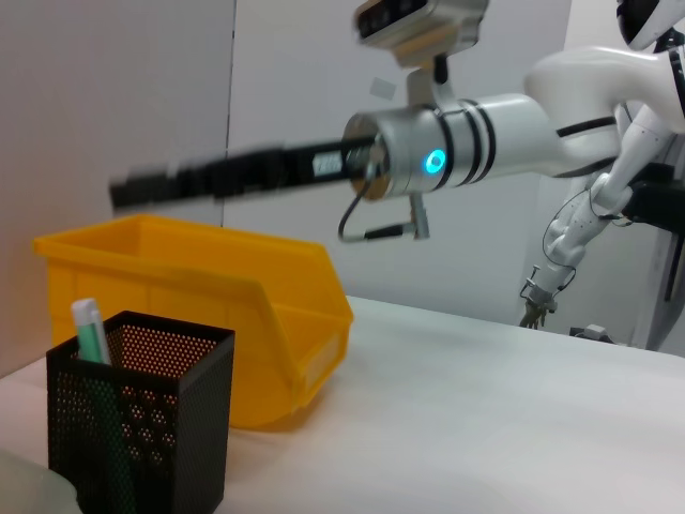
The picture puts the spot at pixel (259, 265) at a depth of 581 mm.
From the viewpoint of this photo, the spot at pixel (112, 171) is 629 mm away.
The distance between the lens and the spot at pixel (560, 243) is 1968 mm.
